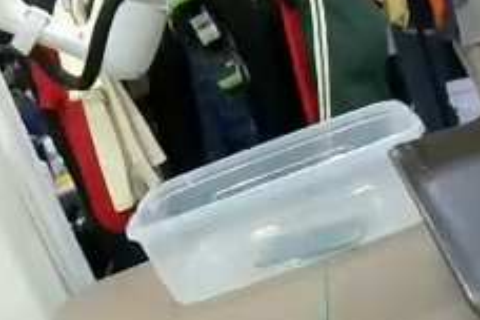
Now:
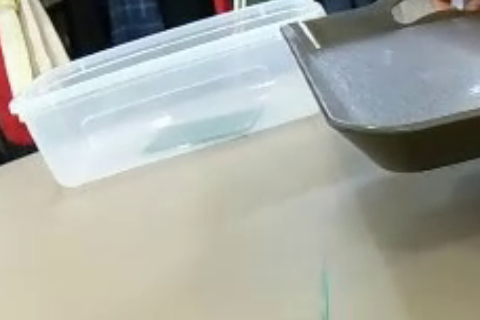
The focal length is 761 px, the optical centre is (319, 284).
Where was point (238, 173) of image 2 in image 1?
[354, 294]
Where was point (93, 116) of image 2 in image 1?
[207, 239]
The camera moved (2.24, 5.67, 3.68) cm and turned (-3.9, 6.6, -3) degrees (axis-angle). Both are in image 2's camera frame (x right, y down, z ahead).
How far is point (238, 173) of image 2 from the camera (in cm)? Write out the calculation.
Match in image 1: (354, 294)
Lens distortion: small
Without the rotation = (354, 294) rotated by (3.9, -6.6, 3) degrees = (267, 242)
Disparity in y = 242 - 173 = 69 px
Pixels from centre = 242 - 284 = -42 px
Depth = (focal length * move down - pixels from centre * move ahead) / disparity = (761 * 5.67 - (-42) * 3.68) / 69 = (4314.87 - (-154.56)) / 69 = 4469.43 / 69 = 64.8 cm
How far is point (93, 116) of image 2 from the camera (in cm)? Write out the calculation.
Match in image 1: (207, 239)
Lens distortion: too large to triangulate
Estimated depth ~ 70.3 cm
